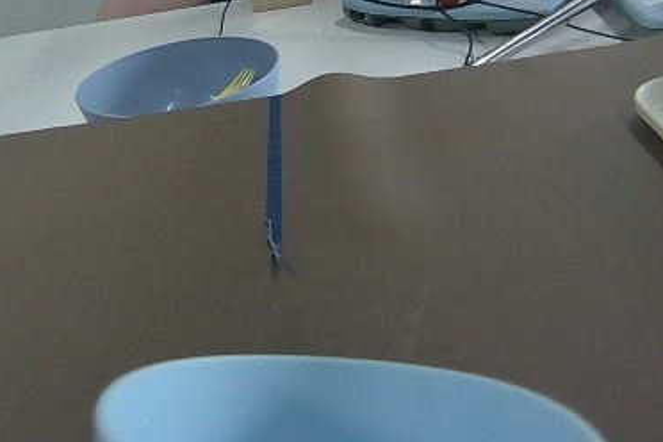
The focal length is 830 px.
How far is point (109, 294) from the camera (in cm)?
46.0
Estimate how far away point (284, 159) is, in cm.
57.5
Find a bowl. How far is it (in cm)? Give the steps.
Location: (188, 73)
Endpoints: (76, 93), (278, 59)
Span in the image = sqrt((278 - 76)**2 + (93 - 59)**2) = 205 px
True span ~ 19.6 cm
Depth = focal length * true span / span in the image = 830 * 19.6 / 205 = 79.4 cm
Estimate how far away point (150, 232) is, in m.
0.515
